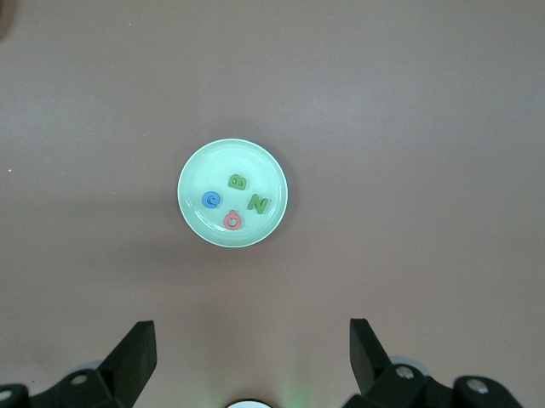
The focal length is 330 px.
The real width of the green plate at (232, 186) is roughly 19.7 cm.
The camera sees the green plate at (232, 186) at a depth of 61.4 cm.
